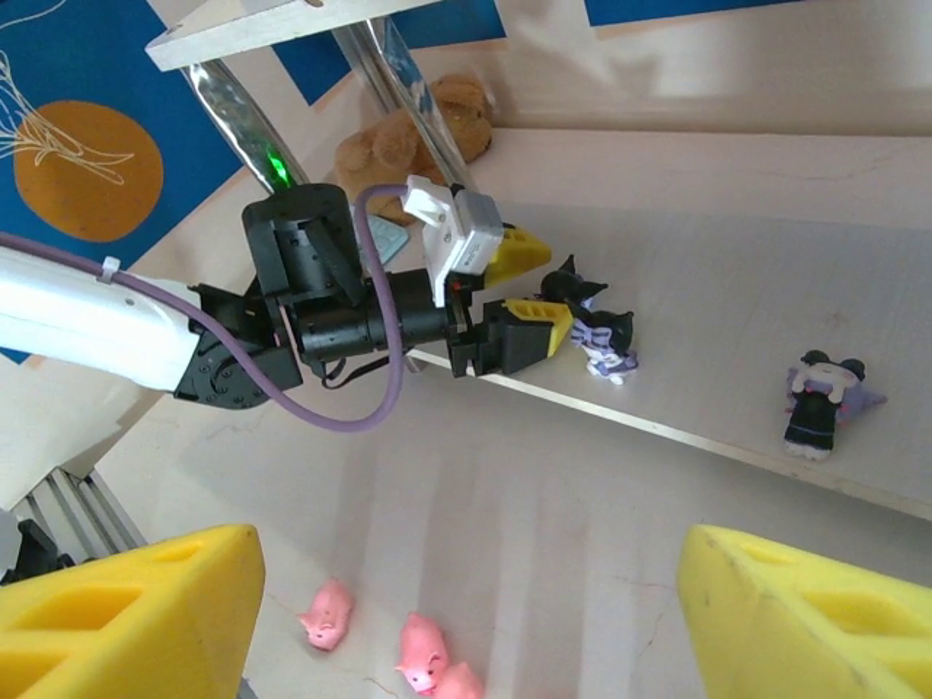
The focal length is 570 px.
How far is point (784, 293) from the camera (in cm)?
39.1
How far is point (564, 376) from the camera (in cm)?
42.4
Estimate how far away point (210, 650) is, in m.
0.077
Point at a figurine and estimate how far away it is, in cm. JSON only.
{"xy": [826, 392], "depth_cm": 30.1}
